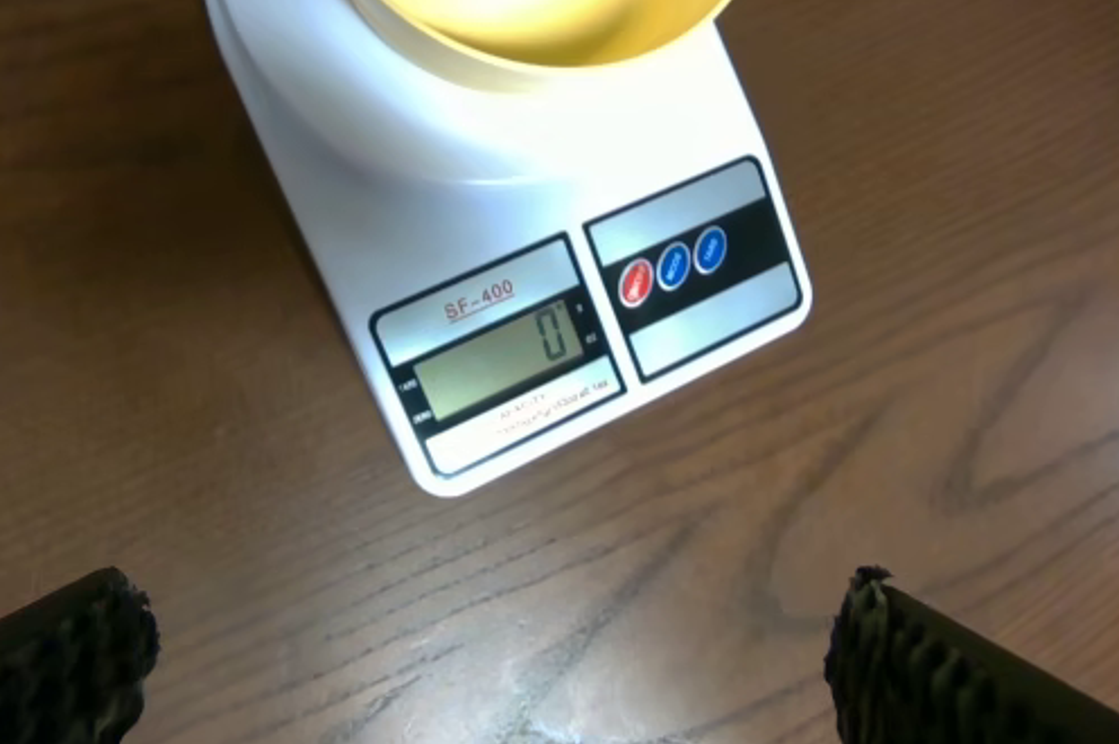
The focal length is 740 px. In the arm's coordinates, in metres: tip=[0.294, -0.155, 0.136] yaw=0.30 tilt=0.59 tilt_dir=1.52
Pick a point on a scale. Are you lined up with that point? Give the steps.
Scale: pixel (517, 298)
Where the gripper would land: (396, 509)
Offset right in the image: about 0.033 m
Offset up in the image: about 0.065 m
Image right, in the arm's axes = (cos(yaw), sin(yaw)) = (cos(0.30), sin(0.30)) = (0.955, 0.296)
Image up, in the arm's axes = (-sin(yaw), cos(yaw)) = (-0.296, 0.955)
Move = offset right * image right + offset up * image up = 0.033 * (0.955, 0.296) + 0.065 * (-0.296, 0.955) = (0.012, 0.072) m
Target = tip + move = (0.294, -0.155) + (0.012, 0.072) = (0.306, -0.083) m
Distance to move = sqrt(0.012^2 + 0.072^2) = 0.073 m
Lined up (within 0.02 m)? 0.073 >= 0.02, so no
